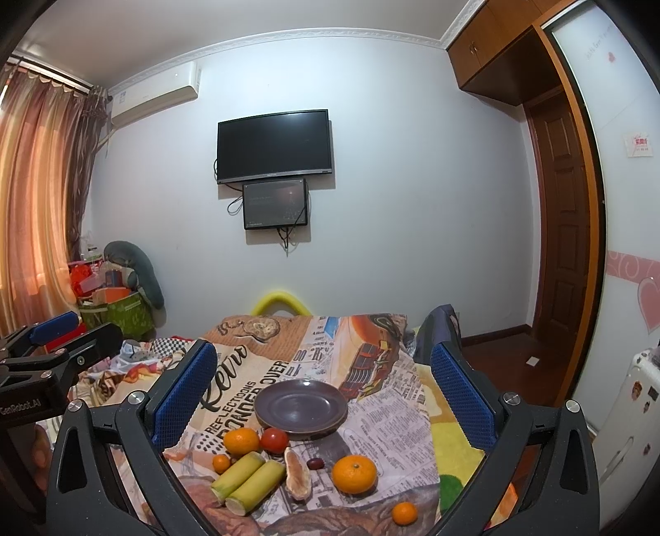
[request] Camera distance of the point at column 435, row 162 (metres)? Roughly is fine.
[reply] 1.5
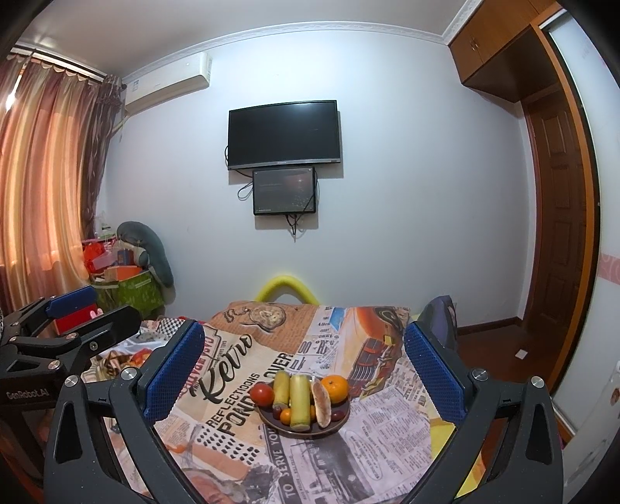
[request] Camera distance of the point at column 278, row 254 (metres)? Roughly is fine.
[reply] 1.6
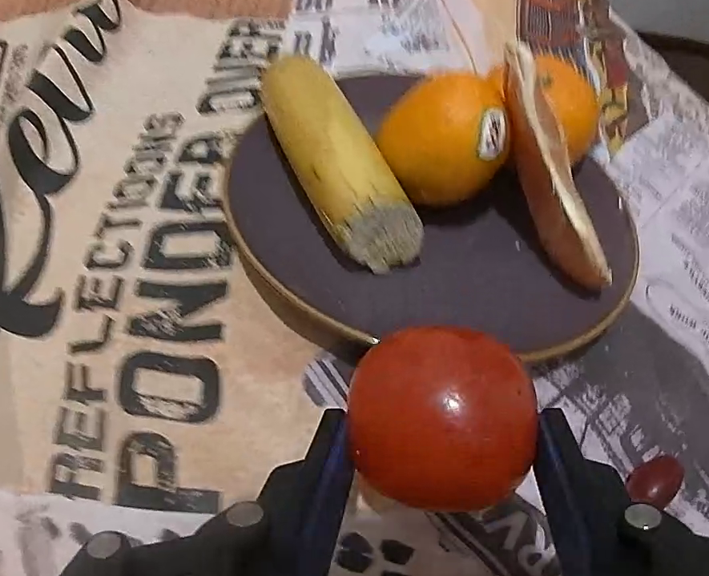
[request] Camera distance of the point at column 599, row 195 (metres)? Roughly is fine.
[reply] 0.2
